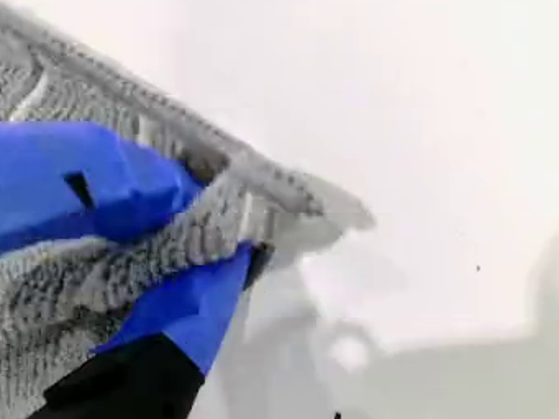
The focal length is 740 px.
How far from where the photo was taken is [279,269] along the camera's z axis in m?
0.134

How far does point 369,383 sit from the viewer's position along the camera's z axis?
0.129 meters

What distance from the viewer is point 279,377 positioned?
5.34 inches

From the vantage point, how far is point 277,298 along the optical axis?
0.135m
